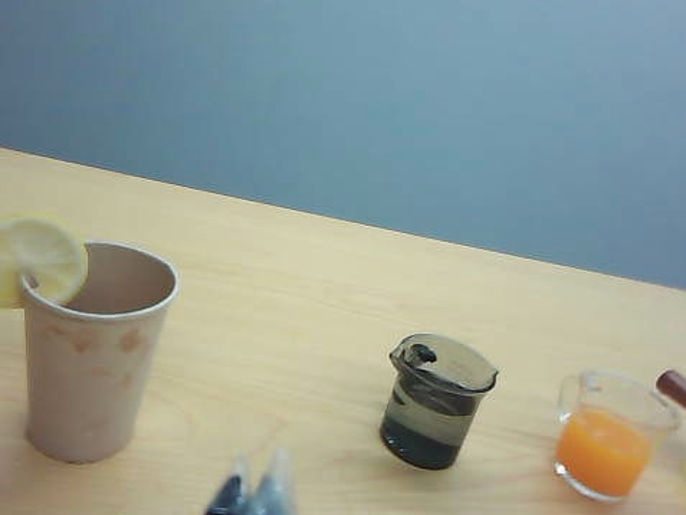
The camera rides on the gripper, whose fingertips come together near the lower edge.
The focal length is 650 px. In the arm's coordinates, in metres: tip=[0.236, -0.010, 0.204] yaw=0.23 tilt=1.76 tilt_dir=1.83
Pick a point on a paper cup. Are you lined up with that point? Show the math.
Paper cup: pixel (95, 350)
Where the gripper would land, going straight down: below the image
Offset right in the image ≈ -0.074 m
Offset up in the image ≈ 0.188 m
Image right, in the arm's axes = (cos(yaw), sin(yaw)) = (cos(0.23), sin(0.23)) = (0.974, 0.228)
Image up, in the arm's axes = (-sin(yaw), cos(yaw)) = (-0.228, 0.974)
Move = offset right × image right + offset up × image up = -0.074 × (0.974, 0.228) + 0.188 × (-0.228, 0.974) = (-0.115, 0.166) m
Goal = tip + move = (0.236, -0.010) + (-0.115, 0.166) = (0.121, 0.156) m
Distance to move = √((-0.115)² + 0.166²) = 0.202 m
Lined up (within 0.02 m)? 0.202 ≥ 0.02, so no
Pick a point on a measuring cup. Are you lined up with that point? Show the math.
Measuring cup: pixel (436, 399)
Where the gripper would land, going straight down: below the image
Offset right in the image ≈ 0.103 m
Offset up in the image ≈ 0.246 m
Image right, in the arm's axes = (cos(yaw), sin(yaw)) = (cos(0.23), sin(0.23)) = (0.974, 0.228)
Image up, in the arm's axes = (-sin(yaw), cos(yaw)) = (-0.228, 0.974)
Move = offset right × image right + offset up × image up = 0.103 × (0.974, 0.228) + 0.246 × (-0.228, 0.974) = (0.044, 0.263) m
Goal = tip + move = (0.236, -0.010) + (0.044, 0.263) = (0.280, 0.253) m
Distance to move = √(0.044² + 0.263²) = 0.267 m
Lined up (within 0.02 m)? 0.267 ≥ 0.02, so no
